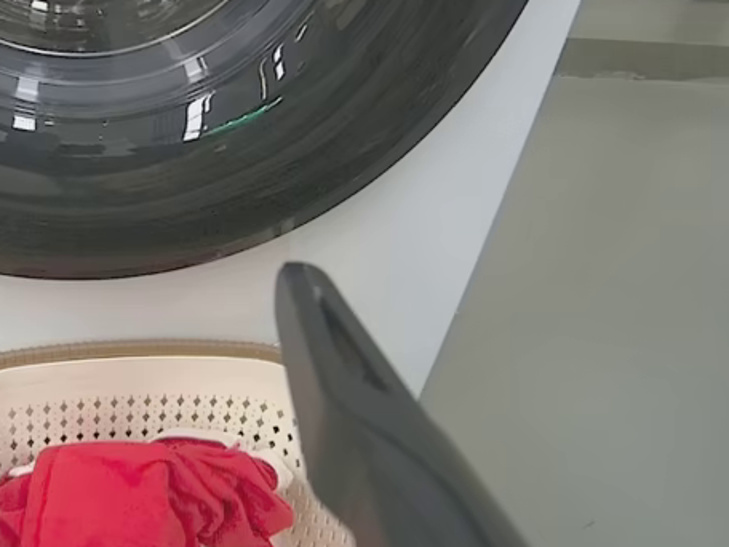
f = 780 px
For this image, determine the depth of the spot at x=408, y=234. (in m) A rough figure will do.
Roughly 0.55 metres.

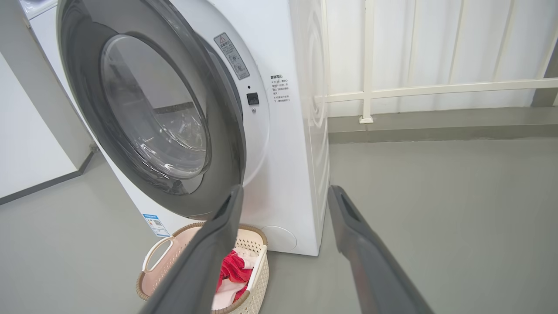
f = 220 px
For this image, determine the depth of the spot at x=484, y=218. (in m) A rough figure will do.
Roughly 0.64 metres.

